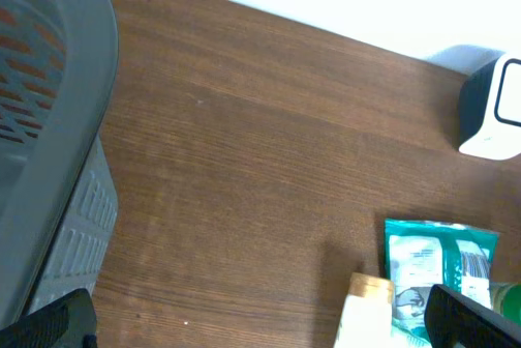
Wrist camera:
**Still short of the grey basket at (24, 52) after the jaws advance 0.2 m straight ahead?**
no

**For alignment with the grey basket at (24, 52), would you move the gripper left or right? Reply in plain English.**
With respect to the fingers, the grey basket at (24, 52) is located on the left.

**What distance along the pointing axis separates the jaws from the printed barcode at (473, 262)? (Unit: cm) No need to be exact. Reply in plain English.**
Ignoring sideways offset, the printed barcode at (473, 262) is ahead of the fingertips along the gripper's axis by 25 cm.

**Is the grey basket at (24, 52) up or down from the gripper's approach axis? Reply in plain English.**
In gripper coordinates, pointing straight at the grey basket at (24, 52) requires the gripper to move up.

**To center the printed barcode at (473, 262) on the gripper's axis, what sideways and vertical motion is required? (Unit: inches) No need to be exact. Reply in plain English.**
The in-plane displacement from the gripper axis to the printed barcode at (473, 262) amounts to 10 in to the right and 7 in down.

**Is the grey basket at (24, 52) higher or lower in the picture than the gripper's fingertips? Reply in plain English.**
The grey basket at (24, 52) is higher in the picture.

